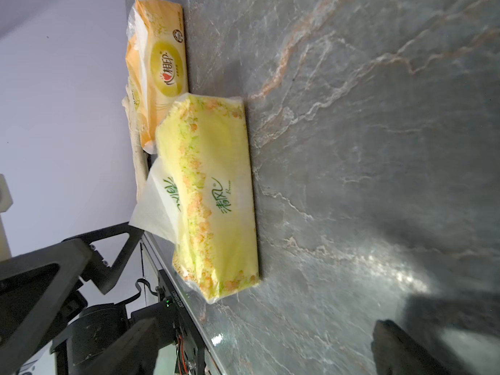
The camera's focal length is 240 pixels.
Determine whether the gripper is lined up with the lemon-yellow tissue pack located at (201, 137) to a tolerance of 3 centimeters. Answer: no
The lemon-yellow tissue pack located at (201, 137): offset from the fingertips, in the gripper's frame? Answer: left: 4.0 centimeters / up: 5.1 centimeters / forward: 9.1 centimeters
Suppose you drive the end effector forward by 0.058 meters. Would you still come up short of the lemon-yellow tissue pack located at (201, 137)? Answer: yes
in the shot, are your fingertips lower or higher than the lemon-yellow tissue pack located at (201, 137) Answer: lower
